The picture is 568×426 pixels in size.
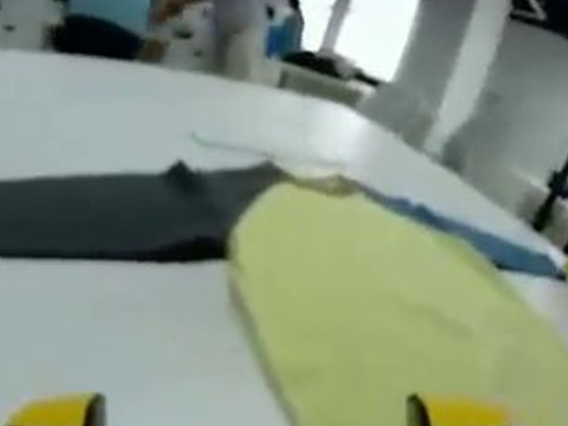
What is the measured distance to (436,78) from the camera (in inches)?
153.96

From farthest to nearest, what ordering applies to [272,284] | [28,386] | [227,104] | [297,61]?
[297,61] > [227,104] > [272,284] > [28,386]

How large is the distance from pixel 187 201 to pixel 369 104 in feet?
8.553

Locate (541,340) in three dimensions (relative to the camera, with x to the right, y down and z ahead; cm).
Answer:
(27.5, 12.8, 33.3)

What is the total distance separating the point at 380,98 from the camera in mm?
2682

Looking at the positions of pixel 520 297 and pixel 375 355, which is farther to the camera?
pixel 520 297

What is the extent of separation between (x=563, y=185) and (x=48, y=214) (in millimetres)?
1117

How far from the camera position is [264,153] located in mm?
542

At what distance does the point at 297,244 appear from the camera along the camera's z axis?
333 millimetres

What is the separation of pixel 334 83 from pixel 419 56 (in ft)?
6.785

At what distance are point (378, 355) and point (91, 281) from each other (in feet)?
0.620

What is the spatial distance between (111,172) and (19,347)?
224 millimetres

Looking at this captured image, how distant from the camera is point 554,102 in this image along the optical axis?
362.4 cm

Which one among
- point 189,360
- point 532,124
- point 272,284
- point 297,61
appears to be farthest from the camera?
point 532,124

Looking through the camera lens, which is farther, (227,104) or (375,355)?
(227,104)

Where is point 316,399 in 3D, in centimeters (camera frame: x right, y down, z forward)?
(1.9, 9.9, 19.2)

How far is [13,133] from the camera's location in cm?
35.2

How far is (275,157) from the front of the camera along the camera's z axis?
54.5 cm

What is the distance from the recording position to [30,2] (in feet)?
5.191

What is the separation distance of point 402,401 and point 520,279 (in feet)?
1.204

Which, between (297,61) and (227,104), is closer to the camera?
(227,104)

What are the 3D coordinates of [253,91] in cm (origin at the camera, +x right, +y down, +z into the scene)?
(-7.8, -32.8, 101.8)

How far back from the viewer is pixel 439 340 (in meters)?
0.278
